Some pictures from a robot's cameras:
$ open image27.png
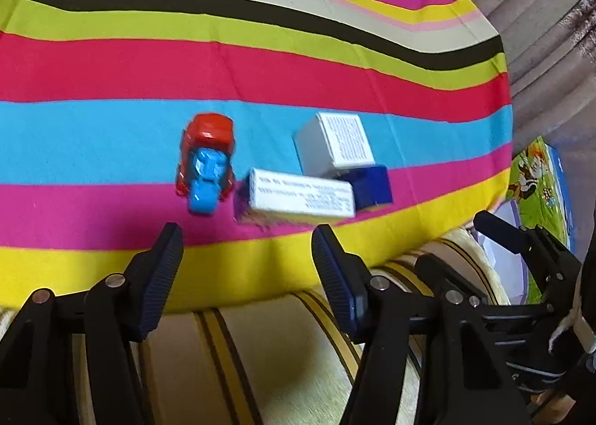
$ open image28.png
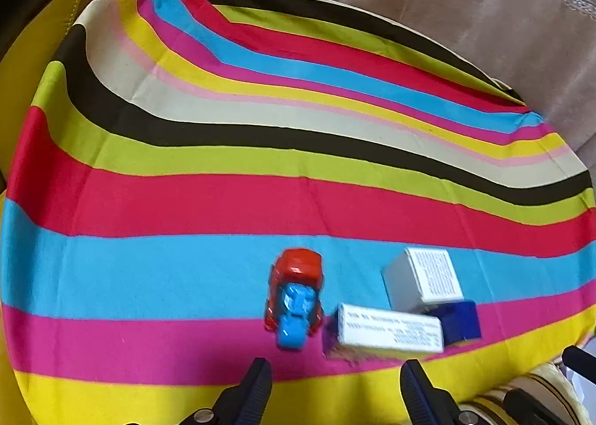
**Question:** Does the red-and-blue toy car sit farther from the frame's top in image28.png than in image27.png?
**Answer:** yes

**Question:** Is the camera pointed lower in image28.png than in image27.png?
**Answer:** no

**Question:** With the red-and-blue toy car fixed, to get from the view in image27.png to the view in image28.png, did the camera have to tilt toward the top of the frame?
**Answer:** yes

